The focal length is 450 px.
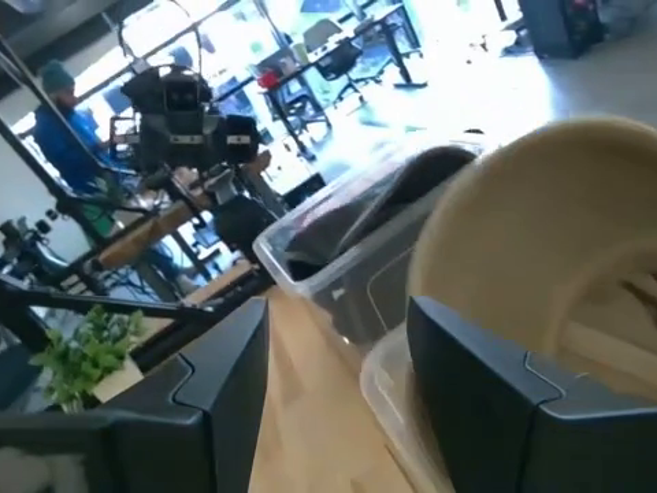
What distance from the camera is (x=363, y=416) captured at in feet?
1.449

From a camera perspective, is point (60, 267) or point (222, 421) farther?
point (60, 267)

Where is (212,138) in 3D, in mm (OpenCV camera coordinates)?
(-147, -136, 557)

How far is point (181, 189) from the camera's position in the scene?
1659 mm

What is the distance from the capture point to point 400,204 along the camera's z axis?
41.6cm

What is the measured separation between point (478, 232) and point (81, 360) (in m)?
0.595

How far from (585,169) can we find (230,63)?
3.968 meters

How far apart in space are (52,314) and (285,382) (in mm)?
390

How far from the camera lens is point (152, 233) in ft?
5.239

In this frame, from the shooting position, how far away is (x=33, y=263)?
158.7 centimetres

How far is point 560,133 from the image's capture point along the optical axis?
0.668 feet

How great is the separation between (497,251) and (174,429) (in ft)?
0.612

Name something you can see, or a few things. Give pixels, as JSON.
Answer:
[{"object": "person", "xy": [62, 110]}]

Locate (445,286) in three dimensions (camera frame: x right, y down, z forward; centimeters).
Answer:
(4.9, 1.7, 19.0)

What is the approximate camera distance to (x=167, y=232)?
5.302ft

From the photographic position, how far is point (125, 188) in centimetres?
181.5

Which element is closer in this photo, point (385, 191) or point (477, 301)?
point (477, 301)
